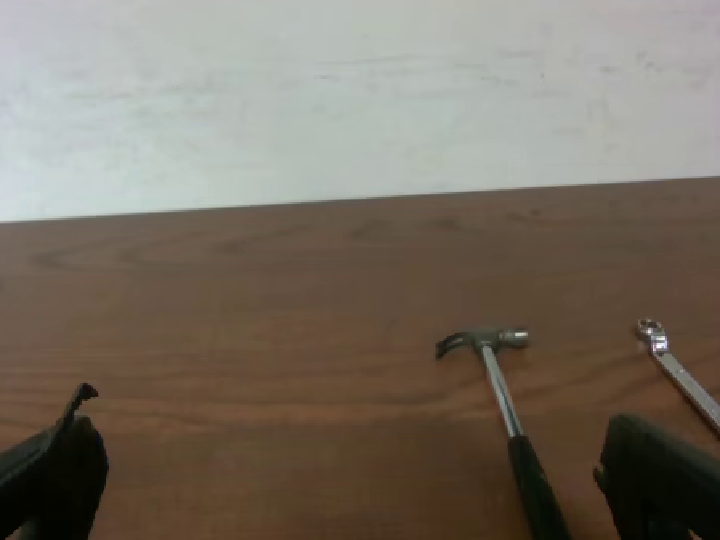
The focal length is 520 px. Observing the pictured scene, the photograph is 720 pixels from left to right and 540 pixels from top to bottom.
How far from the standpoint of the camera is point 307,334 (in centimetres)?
39.8

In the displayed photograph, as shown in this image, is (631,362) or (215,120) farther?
(215,120)

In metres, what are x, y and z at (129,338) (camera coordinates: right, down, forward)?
(-0.182, 0.054, 0.404)

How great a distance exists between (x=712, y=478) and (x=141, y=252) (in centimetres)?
52.8

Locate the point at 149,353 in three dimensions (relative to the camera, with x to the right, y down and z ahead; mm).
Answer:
(-158, 63, 387)

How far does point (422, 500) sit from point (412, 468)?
21 millimetres

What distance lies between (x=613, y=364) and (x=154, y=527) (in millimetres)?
299

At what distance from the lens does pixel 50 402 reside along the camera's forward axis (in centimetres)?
34.7

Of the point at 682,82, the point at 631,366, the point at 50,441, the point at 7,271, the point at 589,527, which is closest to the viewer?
the point at 50,441

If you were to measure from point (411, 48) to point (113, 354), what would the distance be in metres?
0.39

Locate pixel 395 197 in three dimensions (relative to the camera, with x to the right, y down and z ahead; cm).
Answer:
(4.1, -8.3, 60.5)

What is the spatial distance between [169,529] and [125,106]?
1.408 feet

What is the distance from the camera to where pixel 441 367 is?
35.9 centimetres

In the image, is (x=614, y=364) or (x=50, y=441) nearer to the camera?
(x=50, y=441)

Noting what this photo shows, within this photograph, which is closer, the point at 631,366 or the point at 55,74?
the point at 631,366

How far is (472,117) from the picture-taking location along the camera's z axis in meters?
0.55

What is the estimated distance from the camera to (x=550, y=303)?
16.41 inches

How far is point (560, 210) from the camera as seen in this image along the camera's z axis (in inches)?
21.99

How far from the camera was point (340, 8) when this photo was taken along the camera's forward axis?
494 millimetres

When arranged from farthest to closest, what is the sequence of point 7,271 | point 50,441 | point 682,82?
point 682,82 → point 7,271 → point 50,441

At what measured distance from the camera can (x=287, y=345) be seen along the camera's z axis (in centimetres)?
38.7

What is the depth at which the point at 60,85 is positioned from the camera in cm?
51.8

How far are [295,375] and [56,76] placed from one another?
40.6 centimetres
